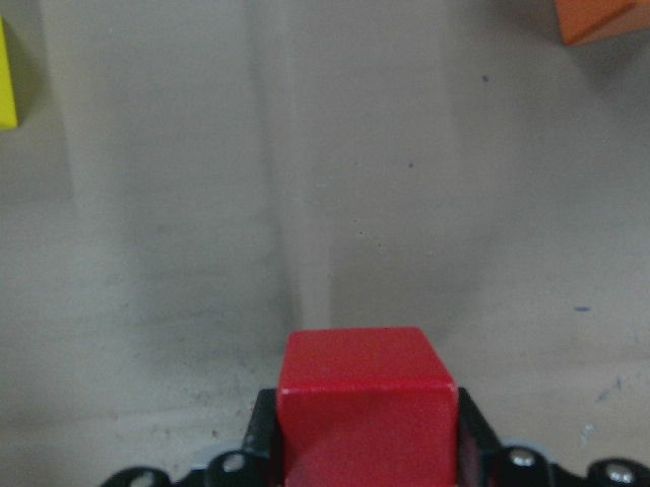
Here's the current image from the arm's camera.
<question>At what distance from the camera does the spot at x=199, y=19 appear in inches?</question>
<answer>The depth of the spot at x=199, y=19 is 7.9 in.</answer>
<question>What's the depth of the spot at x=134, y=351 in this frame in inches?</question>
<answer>The scene depth at the spot at x=134, y=351 is 8.6 in.</answer>
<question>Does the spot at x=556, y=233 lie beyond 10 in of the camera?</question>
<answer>no</answer>
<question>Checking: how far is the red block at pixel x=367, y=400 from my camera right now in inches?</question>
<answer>The scene depth at the red block at pixel x=367, y=400 is 5.0 in.</answer>
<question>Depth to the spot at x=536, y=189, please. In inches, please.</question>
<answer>The camera is separated from the spot at x=536, y=189 by 8.2 in.</answer>
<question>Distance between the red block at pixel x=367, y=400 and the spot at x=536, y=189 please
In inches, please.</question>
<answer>The Euclidean distance from the red block at pixel x=367, y=400 to the spot at x=536, y=189 measures 5.3 in.</answer>
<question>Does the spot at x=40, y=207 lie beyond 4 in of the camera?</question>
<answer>yes</answer>
